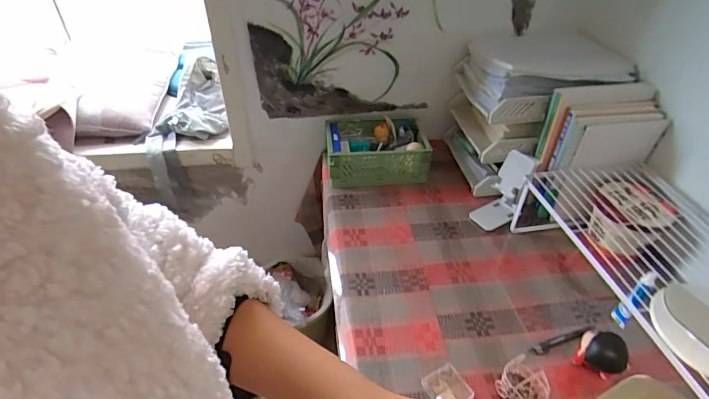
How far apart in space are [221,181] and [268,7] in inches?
20.25

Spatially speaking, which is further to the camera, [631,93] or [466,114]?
[466,114]

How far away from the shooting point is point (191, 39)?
5.318 ft

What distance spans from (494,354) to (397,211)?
386 mm

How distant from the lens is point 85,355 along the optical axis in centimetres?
16.1

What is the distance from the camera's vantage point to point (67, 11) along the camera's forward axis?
1.54m

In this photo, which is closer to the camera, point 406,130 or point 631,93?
point 631,93

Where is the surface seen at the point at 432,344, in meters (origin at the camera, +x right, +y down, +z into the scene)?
(0.136, 0.253, 0.733)

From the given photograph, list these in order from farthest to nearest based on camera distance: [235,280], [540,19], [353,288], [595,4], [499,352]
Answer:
[540,19]
[595,4]
[353,288]
[499,352]
[235,280]

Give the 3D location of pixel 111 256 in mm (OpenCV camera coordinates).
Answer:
(-106, 25, 182)

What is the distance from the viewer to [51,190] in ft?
0.56

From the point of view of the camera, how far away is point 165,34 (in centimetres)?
162.3

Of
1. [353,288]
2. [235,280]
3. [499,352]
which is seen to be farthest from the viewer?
[353,288]

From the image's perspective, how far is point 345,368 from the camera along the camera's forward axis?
312 mm

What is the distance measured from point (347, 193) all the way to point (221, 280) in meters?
0.71

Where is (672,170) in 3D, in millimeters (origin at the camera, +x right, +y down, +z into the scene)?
(688, -63, 907)

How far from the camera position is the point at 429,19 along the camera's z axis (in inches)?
39.42

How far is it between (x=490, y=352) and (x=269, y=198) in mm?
778

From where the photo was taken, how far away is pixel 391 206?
100.1 centimetres

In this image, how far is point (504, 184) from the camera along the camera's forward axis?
927 mm

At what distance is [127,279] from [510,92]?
859 mm

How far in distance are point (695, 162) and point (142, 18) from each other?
5.871ft
